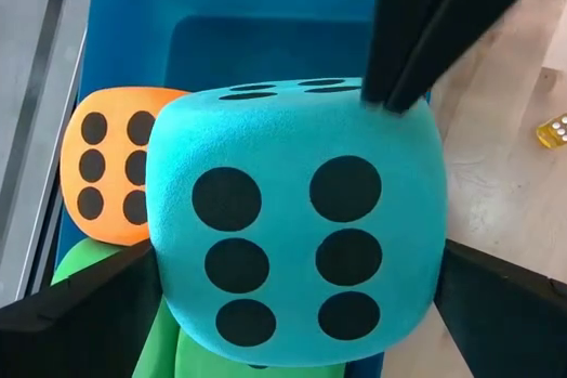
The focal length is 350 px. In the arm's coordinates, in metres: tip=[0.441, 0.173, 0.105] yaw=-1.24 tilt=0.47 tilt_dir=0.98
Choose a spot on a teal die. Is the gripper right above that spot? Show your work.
Teal die: pixel (294, 214)
Going straight down, the gripper lands at: (297, 247)
Offset right in the picture ~ 0.005 m
Offset up in the picture ~ 0.011 m
Picture right, in the arm's axes = (cos(yaw), sin(yaw)) = (cos(-1.24), sin(-1.24)) = (0.325, -0.946)
Picture up, in the arm's axes = (-sin(yaw), cos(yaw)) = (0.946, 0.325)
Move = offset right * picture right + offset up * picture up = 0.005 * (0.325, -0.946) + 0.011 * (0.946, 0.325) = (0.012, -0.001) m
Target = tip + move = (0.441, 0.173) + (0.012, -0.001) = (0.453, 0.172) m
Length of the move = sqrt(0.012**2 + (-0.001)**2) = 0.012 m
Lined up (within 0.02 m)? 0.012 < 0.02, so yes
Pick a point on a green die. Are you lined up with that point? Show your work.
Green die: pixel (158, 340)
Going straight down, the gripper lands at: (297, 247)
Offset right in the picture ~ -0.075 m
Offset up in the picture ~ -0.052 m
Picture right, in the arm's axes = (cos(yaw), sin(yaw)) = (cos(-1.24), sin(-1.24)) = (0.325, -0.946)
Picture up, in the arm's axes = (-sin(yaw), cos(yaw)) = (0.946, 0.325)
Move = offset right * picture right + offset up * picture up = -0.075 * (0.325, -0.946) + (-0.052) * (0.946, 0.325) = (-0.074, 0.054) m
Target = tip + move = (0.441, 0.173) + (-0.074, 0.054) = (0.367, 0.227) m
Length of the move = sqrt((-0.074)**2 + 0.054**2) = 0.092 m
Lined up (within 0.02 m)? 0.092 >= 0.02, so no
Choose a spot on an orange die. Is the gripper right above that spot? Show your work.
Orange die: pixel (109, 160)
Going straight down, the gripper lands at: (297, 247)
Offset right in the picture ~ -0.102 m
Offset up in the picture ~ 0.033 m
Picture right, in the arm's axes = (cos(yaw), sin(yaw)) = (cos(-1.24), sin(-1.24)) = (0.325, -0.946)
Picture up, in the arm's axes = (-sin(yaw), cos(yaw)) = (0.946, 0.325)
Move = offset right * picture right + offset up * picture up = -0.102 * (0.325, -0.946) + 0.033 * (0.946, 0.325) = (-0.002, 0.107) m
Target = tip + move = (0.441, 0.173) + (-0.002, 0.107) = (0.439, 0.280) m
Length of the move = sqrt((-0.002)**2 + 0.107**2) = 0.107 m
Lined up (within 0.02 m)? 0.107 >= 0.02, so no
